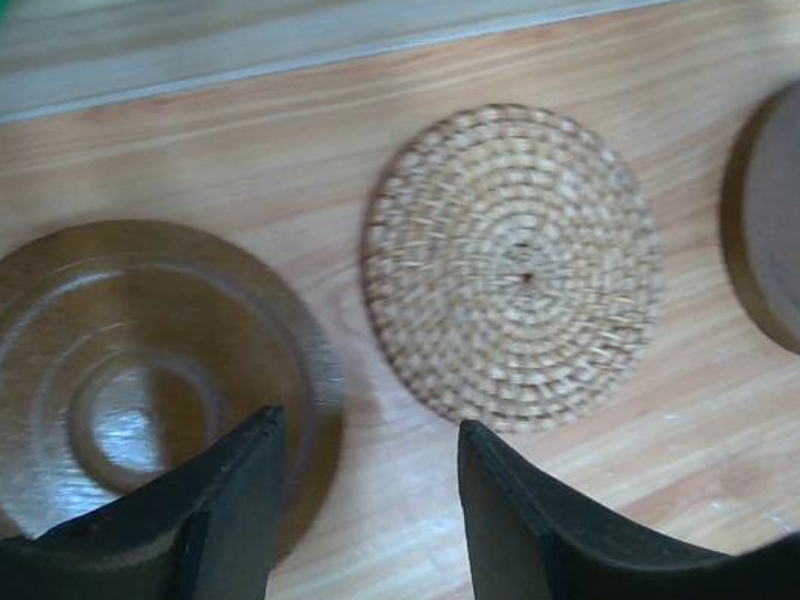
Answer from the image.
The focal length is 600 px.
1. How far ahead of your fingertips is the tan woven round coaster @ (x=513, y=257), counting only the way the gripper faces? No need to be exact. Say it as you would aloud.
seven centimetres
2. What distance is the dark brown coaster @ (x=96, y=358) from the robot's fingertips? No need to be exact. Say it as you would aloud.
eight centimetres
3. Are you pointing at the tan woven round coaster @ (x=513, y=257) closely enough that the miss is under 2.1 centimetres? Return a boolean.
false
